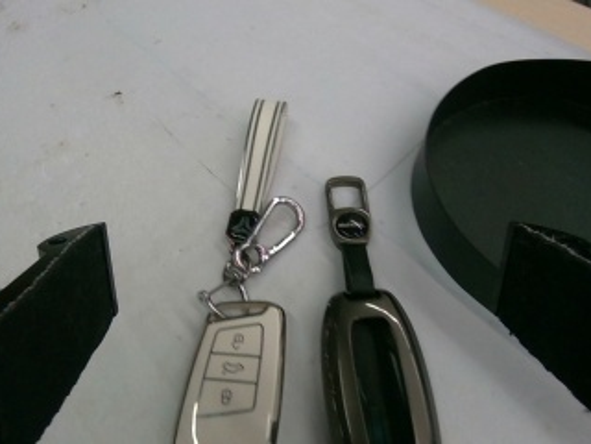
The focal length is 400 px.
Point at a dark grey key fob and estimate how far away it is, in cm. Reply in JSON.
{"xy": [375, 382], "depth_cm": 15.7}
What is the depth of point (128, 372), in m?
0.175
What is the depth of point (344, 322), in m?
0.166
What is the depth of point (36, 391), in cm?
6.4
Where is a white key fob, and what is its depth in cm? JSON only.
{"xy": [229, 413], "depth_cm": 15.3}
